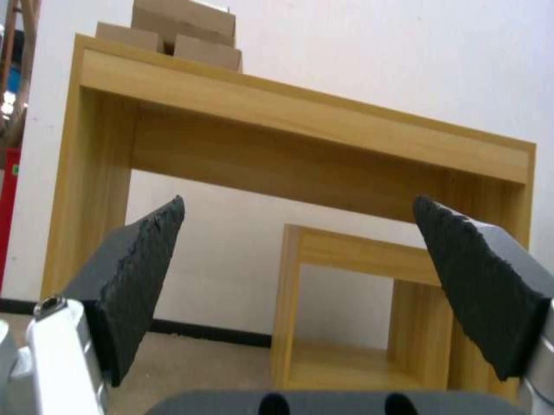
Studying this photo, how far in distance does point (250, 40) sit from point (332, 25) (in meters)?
0.421

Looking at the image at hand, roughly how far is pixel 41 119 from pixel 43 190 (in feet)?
0.794

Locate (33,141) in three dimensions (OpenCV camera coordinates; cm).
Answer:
(-109.5, -22.6, 123.0)

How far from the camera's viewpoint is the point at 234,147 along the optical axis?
1.041 metres

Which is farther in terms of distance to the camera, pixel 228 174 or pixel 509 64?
pixel 509 64

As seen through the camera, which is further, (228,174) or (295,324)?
(295,324)

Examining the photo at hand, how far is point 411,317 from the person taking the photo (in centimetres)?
113.4

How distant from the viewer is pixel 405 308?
3.870 ft

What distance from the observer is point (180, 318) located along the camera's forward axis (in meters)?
1.293

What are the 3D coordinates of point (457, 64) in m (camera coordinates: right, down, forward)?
(0.978, -0.586, 1.480)

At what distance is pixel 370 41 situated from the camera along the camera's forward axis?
4.654 feet

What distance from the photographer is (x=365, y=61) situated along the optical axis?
4.642 feet

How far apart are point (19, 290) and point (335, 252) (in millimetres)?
1369

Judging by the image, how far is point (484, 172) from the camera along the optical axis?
33.44 inches

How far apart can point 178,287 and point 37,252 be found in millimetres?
626

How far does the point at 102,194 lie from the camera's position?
85.8cm

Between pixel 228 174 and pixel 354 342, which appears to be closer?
pixel 228 174

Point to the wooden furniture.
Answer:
(300, 289)
